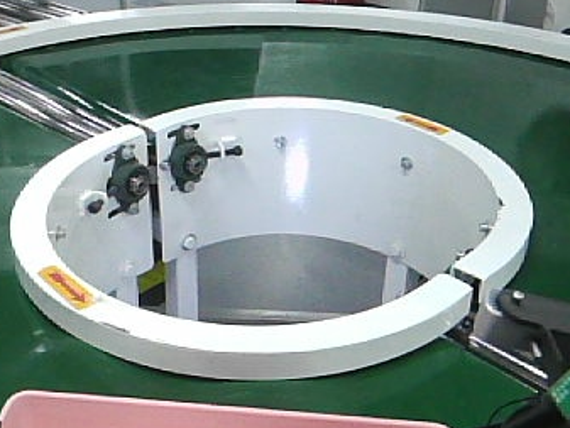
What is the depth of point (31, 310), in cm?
87.9
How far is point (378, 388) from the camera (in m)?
0.770
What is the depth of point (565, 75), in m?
1.582
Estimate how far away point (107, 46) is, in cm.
170.1
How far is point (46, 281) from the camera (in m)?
0.857
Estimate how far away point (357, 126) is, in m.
1.256
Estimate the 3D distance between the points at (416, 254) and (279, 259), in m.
1.147
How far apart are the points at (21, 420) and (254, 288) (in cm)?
164.0
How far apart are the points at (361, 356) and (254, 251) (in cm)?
158.5
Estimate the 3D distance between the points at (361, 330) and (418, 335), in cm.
5.9
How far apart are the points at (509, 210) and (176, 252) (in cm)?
53.3
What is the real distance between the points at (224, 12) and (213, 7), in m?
0.031
